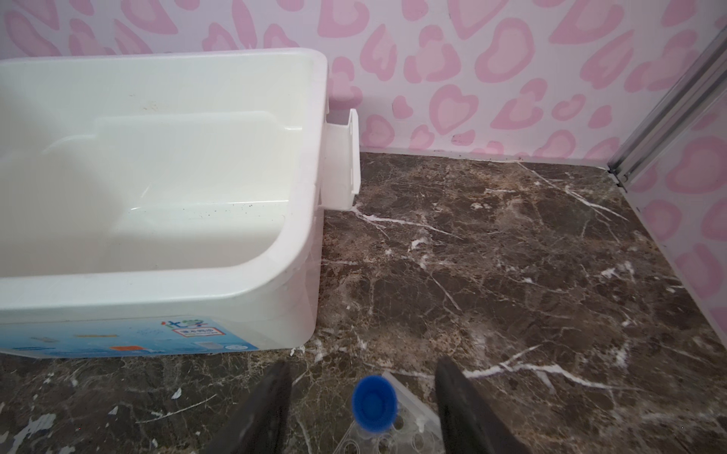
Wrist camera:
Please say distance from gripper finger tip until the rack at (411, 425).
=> I estimate 158 mm.
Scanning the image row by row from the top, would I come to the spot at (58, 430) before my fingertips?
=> No.
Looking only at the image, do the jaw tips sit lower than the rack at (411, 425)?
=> No.
